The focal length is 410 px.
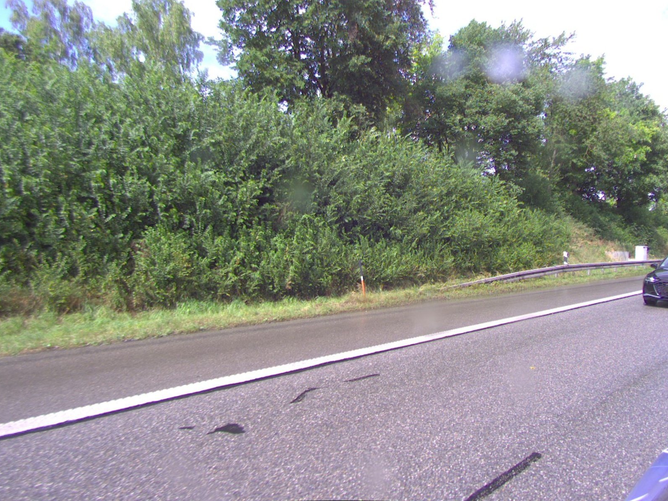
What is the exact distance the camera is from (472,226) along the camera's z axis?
59.6 feet

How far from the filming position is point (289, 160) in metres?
14.4

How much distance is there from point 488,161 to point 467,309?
16937 mm

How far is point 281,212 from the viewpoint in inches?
509

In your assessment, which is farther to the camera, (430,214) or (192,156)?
(430,214)

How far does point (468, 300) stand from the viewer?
11.5 meters

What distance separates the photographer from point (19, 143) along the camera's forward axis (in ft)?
32.6

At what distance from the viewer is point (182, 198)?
35.5 feet

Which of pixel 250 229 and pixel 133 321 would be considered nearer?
pixel 133 321

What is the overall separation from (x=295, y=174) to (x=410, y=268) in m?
5.60

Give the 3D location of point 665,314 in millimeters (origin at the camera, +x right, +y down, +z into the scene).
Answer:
(7354, 1364, 9050)

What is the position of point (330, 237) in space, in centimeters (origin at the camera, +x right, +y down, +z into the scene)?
(-10, -40, 1319)

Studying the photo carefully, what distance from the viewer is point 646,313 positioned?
9231 millimetres

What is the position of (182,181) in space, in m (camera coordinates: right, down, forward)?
(-3.94, -1.72, 10.88)

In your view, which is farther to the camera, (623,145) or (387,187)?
(623,145)

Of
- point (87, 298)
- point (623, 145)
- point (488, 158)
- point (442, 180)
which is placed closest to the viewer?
point (87, 298)

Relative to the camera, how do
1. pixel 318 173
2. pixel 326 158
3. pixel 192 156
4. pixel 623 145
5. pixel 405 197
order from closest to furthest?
pixel 192 156, pixel 318 173, pixel 326 158, pixel 405 197, pixel 623 145

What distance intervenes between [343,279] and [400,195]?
5464mm

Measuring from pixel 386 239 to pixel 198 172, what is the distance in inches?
298

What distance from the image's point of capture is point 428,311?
967 cm

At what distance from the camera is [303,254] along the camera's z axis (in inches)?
483

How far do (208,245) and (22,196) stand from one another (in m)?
3.95

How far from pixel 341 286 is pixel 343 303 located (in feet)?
11.4
